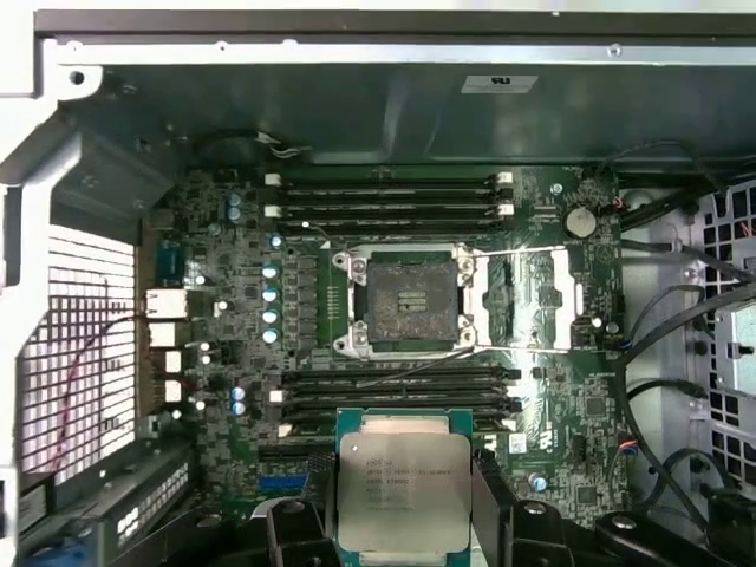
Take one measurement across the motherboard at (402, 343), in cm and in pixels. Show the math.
True size ~ 28.1 cm
Edge pixels: (190, 341), (618, 346)
Size in the image = sqrt((618 - 190)**2 + (346 - 341)**2) = 428 px
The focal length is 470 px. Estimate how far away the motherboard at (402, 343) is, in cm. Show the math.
Distance = focal length * true size / size in the image = 470 * 28.1 / 428 = 30.9 cm
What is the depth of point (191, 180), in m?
0.307
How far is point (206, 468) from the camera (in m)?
0.301
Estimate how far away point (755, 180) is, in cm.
28.1
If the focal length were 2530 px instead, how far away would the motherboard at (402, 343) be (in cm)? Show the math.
Distance = focal length * true size / size in the image = 2530 * 28.1 / 428 = 166.1 cm
